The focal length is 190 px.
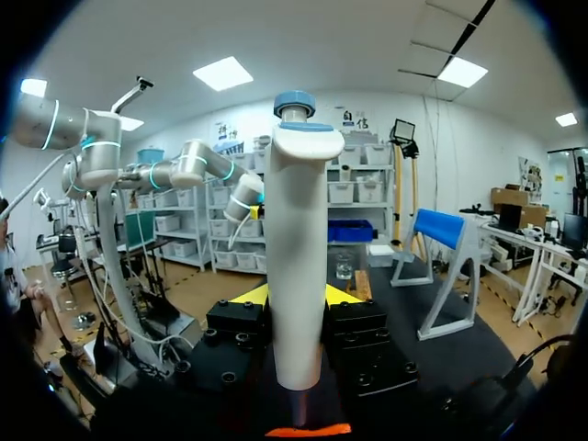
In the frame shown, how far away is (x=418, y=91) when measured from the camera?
2050 millimetres

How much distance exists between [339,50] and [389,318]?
92.10 inches

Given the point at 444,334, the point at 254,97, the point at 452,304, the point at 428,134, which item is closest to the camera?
the point at 444,334

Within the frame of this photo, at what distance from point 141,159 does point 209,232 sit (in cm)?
205.9

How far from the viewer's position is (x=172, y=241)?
280.8 centimetres

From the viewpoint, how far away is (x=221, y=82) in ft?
6.428

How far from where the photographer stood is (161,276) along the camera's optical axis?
2219mm

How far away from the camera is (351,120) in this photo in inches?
96.24

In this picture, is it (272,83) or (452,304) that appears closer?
(452,304)

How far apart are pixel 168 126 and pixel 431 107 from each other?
16.062 ft

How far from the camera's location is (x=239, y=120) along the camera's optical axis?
9.124 ft

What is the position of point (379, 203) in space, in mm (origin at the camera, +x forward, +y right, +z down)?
(1994, 896, -123)

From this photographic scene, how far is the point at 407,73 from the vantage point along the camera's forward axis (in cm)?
170.3

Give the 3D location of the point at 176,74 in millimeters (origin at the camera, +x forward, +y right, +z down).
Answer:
(1592, -1522, -1756)

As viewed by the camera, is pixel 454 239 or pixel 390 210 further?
pixel 390 210

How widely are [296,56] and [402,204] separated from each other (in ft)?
7.586

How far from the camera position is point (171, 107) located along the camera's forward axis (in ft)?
7.904
